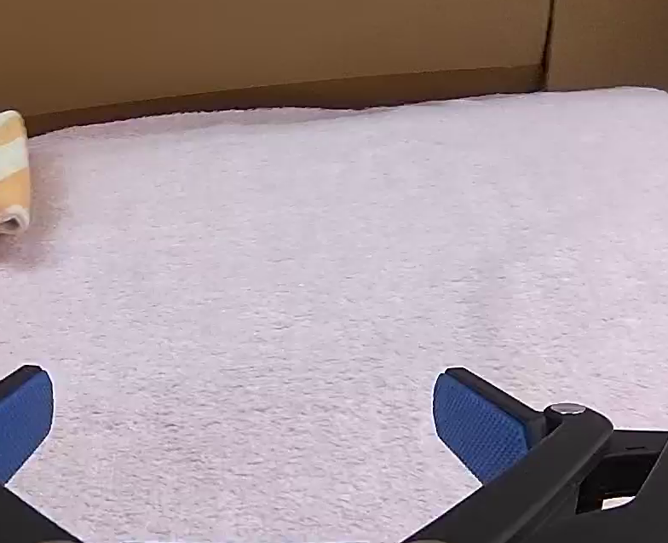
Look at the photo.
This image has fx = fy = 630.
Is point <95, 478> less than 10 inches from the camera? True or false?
true
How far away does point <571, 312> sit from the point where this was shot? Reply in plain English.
The depth of point <571, 312> is 258 millimeters.
